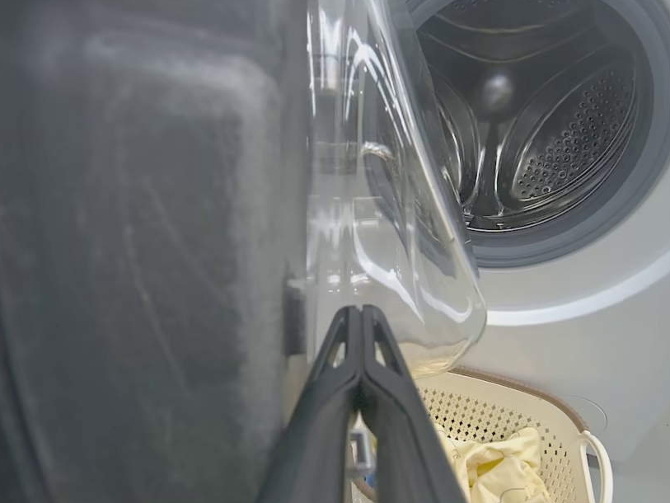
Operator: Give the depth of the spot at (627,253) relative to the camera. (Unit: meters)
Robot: 0.426 m
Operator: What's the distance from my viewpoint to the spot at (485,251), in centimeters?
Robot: 48.5 cm
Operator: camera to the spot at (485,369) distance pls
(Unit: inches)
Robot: 21.6 in
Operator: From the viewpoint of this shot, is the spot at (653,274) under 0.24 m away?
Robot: nope
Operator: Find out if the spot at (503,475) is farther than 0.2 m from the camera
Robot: yep
